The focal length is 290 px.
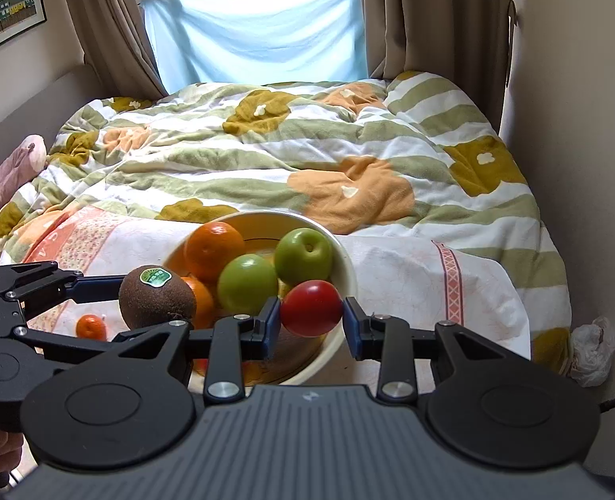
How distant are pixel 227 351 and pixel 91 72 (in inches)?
76.53

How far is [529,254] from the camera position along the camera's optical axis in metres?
0.428

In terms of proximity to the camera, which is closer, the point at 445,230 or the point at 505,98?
the point at 445,230

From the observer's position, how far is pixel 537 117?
2.354 feet

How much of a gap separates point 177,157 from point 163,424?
91.2 cm

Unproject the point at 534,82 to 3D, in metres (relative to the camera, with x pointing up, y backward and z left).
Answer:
(0.577, -0.682, -0.803)

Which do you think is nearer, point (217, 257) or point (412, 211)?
point (217, 257)

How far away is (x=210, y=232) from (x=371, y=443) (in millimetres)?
255

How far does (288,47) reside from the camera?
1.193m

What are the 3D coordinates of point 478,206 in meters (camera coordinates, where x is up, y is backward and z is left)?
(0.089, -0.559, -0.370)

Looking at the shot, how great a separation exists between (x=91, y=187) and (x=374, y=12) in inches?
48.83

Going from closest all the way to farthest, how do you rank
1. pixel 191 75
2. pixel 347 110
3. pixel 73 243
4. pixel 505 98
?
1. pixel 73 243
2. pixel 347 110
3. pixel 505 98
4. pixel 191 75

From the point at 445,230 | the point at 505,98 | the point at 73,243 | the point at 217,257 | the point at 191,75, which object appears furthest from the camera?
the point at 191,75

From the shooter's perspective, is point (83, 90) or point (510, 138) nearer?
point (510, 138)

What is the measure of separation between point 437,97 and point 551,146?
425mm

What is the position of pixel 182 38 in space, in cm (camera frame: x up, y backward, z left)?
(113.0, -119.1, 68.2)

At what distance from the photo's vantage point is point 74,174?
2.834 feet

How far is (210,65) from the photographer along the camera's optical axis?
1305 mm

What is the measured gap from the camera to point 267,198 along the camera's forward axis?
648 mm

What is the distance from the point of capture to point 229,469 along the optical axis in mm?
37

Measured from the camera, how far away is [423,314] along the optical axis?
25.5 cm

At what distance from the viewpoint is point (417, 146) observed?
67.4cm

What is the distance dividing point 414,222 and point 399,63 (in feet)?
2.451
